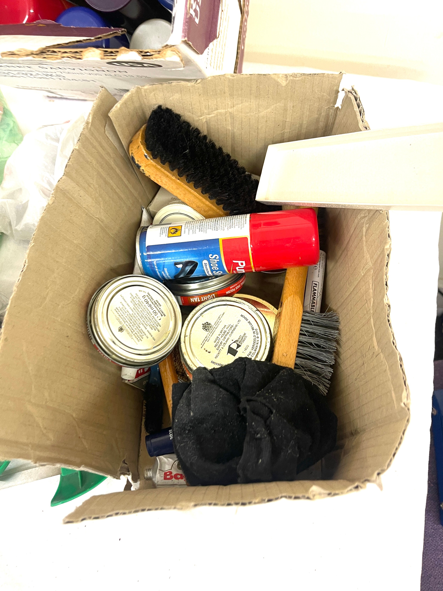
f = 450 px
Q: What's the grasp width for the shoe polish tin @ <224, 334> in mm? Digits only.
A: 73
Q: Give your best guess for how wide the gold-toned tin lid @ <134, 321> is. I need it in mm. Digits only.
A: 73
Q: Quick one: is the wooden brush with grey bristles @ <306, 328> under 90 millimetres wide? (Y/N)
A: Y
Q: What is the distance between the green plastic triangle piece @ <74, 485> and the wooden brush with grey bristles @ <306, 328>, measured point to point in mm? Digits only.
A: 219
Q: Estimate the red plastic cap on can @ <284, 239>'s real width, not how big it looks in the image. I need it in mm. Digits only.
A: 52
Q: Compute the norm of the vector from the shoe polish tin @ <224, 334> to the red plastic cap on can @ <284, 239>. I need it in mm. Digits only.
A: 89
